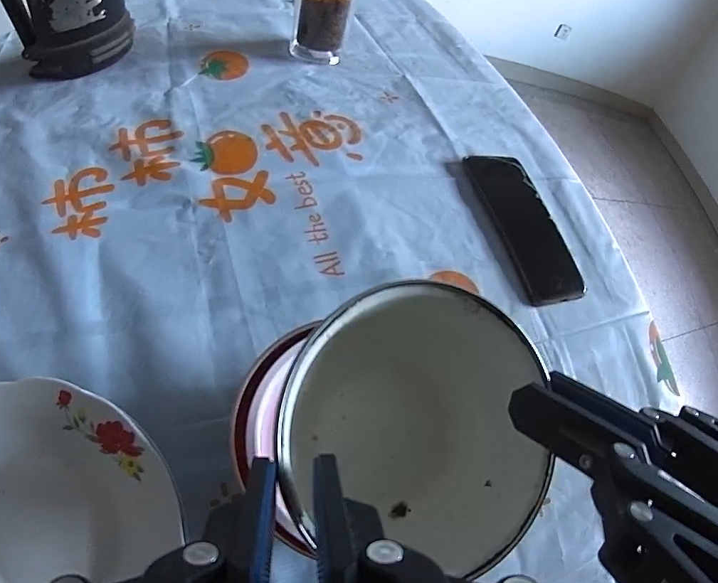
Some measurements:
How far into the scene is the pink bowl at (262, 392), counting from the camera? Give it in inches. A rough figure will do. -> 8in
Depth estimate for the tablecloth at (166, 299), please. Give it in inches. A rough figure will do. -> 11in
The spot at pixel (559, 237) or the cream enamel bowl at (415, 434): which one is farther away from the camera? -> the spot at pixel (559, 237)
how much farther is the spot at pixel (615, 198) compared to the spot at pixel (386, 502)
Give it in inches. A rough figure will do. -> 71in
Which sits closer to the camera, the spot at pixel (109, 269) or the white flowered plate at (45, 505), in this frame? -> the white flowered plate at (45, 505)
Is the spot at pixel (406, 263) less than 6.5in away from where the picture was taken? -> no
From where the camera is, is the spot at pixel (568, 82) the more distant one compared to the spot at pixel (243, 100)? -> yes
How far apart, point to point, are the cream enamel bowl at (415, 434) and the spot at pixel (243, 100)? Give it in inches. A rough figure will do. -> 14in
